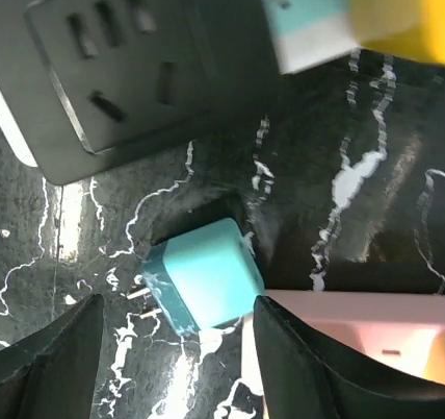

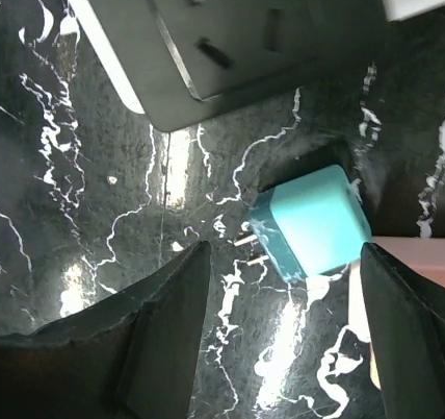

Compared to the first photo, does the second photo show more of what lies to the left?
Yes.
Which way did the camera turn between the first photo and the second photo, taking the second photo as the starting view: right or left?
Right.
